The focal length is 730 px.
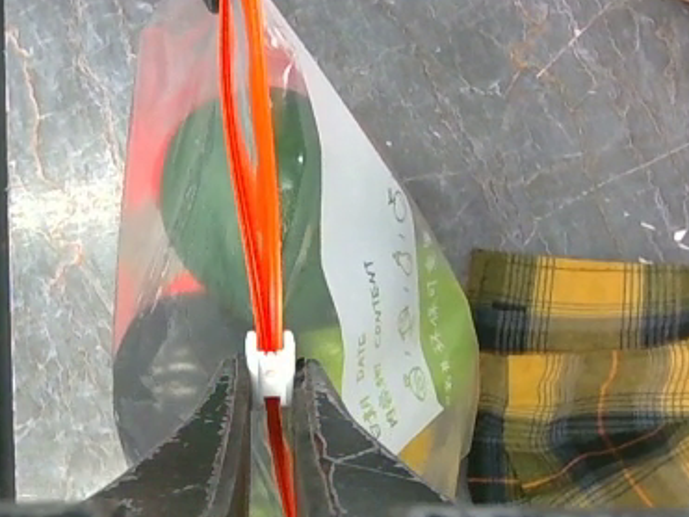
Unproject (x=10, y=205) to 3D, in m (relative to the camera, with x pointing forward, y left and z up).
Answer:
(0.399, 0.190, 0.030)

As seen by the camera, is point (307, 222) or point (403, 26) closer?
point (307, 222)

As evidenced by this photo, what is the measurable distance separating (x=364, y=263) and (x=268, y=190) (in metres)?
0.07

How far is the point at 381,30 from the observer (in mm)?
425

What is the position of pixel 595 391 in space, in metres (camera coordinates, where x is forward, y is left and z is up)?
(0.340, -0.114, -0.061)

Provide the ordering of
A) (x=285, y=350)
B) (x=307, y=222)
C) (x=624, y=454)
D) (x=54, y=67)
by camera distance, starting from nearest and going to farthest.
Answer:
(x=285, y=350), (x=307, y=222), (x=624, y=454), (x=54, y=67)

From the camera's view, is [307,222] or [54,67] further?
[54,67]

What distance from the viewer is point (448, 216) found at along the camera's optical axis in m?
0.41

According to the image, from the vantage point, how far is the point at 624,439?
33.9 centimetres

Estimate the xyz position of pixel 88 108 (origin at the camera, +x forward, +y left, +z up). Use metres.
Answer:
(0.411, 0.148, 0.086)

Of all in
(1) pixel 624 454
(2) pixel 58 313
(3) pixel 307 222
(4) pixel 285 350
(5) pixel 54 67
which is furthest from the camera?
(5) pixel 54 67

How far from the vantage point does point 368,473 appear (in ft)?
0.29

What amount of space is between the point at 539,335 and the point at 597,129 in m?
0.12

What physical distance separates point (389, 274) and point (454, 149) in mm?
218

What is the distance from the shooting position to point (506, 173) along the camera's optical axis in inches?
16.20

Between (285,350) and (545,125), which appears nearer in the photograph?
(285,350)

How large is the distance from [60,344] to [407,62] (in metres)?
0.25

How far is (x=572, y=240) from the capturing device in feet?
1.33

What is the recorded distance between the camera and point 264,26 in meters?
0.17

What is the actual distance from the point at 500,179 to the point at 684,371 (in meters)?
0.14

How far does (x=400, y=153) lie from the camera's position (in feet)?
1.35

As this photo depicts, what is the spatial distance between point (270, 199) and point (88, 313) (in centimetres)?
28.2

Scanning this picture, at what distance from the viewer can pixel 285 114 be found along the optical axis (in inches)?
7.07
